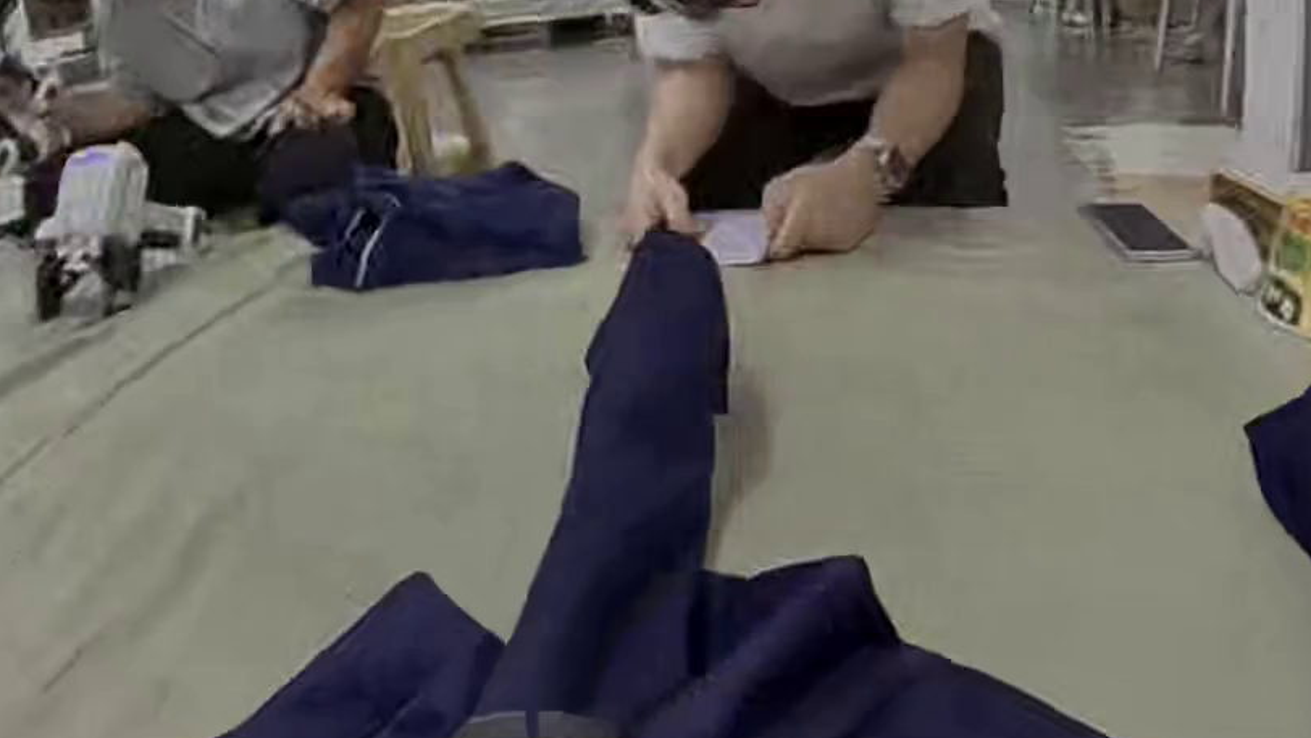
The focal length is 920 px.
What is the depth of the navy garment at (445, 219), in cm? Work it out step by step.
Physical span ≈ 27.9 cm
Edges: (304, 235), (577, 206)
Apparent span = √((577 - 304)² + (235 - 206)²) = 275 px
Distance = focal length · physical span / apparent span = 920 · 27.9 / 275 = 93.3 cm
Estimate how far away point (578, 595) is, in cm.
35.9
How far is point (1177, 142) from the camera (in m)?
2.706
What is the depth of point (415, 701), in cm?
35.4
